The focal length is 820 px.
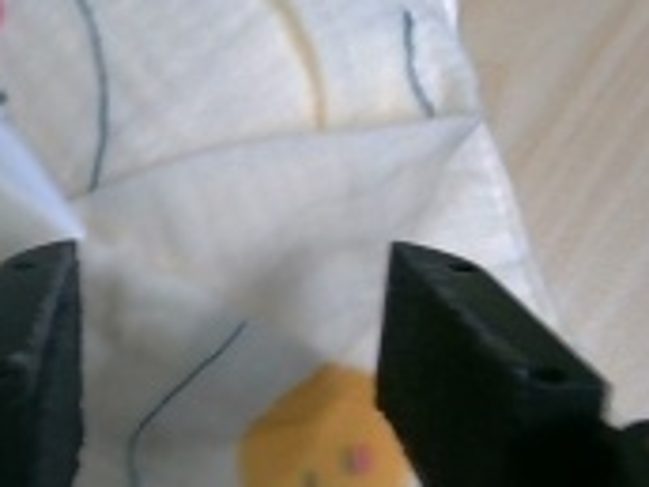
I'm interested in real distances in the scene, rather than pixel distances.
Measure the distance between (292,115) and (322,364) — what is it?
38 mm

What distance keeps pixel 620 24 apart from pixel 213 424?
5.41 inches

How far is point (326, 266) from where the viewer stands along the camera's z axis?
4.96 inches

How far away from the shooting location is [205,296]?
0.373ft

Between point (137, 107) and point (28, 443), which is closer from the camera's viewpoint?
point (28, 443)

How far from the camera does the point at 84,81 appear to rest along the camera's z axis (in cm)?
11.9

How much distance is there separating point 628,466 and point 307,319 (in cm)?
5.8

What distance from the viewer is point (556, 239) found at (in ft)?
0.590

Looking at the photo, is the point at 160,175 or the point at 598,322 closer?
the point at 160,175

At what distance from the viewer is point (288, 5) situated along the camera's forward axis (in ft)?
0.437

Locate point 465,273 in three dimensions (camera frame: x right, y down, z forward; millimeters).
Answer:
(15, 3, 96)

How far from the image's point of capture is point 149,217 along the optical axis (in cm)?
11.5

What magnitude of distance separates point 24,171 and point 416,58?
67mm

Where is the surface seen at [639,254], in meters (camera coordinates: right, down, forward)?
(0.063, 0.002, 0.185)

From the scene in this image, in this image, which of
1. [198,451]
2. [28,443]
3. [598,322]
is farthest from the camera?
[598,322]

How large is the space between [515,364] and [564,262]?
0.107 meters

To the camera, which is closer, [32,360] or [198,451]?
[32,360]

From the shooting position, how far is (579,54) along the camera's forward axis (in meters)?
0.192

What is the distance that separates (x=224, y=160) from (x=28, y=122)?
3.0 centimetres

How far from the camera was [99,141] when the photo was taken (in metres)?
0.118

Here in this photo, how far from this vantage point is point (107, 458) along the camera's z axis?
112 millimetres

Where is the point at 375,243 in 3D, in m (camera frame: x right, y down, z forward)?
(0.007, 0.000, 0.133)

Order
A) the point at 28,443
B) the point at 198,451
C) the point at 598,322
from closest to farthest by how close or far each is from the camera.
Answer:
the point at 28,443
the point at 198,451
the point at 598,322
